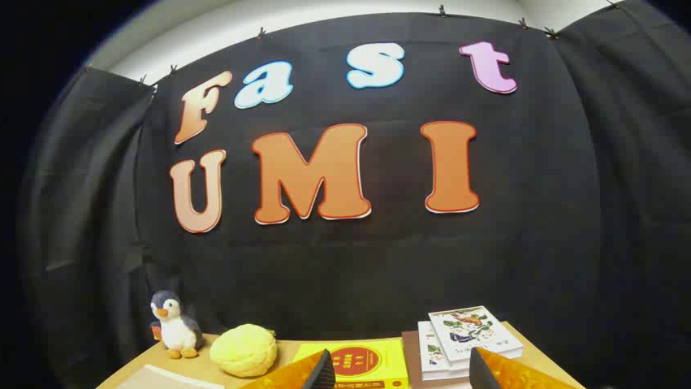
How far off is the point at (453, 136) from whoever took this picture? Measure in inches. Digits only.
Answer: 30.0
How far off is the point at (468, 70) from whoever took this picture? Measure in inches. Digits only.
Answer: 30.6
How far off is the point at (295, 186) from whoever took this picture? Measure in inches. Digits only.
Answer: 32.6
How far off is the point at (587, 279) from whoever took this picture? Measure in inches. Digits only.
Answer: 22.2
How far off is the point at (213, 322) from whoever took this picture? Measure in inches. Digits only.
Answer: 34.1
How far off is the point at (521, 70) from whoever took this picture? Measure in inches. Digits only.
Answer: 28.9
